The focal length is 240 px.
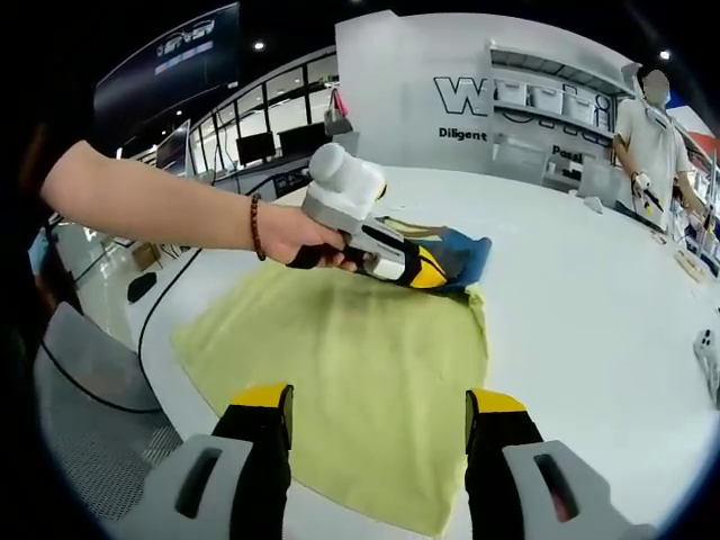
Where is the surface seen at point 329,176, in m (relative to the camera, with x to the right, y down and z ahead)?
(-0.038, -0.091, 0.186)

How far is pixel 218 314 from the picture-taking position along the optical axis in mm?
277

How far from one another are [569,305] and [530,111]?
6.436ft

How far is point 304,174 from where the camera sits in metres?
2.215

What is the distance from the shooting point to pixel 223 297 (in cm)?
30.7

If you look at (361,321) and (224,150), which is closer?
(361,321)

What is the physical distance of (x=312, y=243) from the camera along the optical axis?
0.765 ft

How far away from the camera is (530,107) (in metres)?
1.171

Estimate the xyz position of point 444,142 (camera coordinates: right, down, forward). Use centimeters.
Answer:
(77.6, -153.4, 219.3)

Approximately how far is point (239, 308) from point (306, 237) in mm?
153

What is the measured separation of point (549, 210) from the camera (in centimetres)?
52.7

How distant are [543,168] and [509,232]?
1520 millimetres

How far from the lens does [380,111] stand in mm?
2178

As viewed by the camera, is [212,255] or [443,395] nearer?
[443,395]

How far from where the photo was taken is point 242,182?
2.036 m

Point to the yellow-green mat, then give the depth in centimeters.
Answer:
(349,371), 20.3 centimeters

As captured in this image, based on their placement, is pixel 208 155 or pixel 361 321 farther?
pixel 208 155

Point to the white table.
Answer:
(585,293)

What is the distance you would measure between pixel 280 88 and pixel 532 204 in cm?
447.1
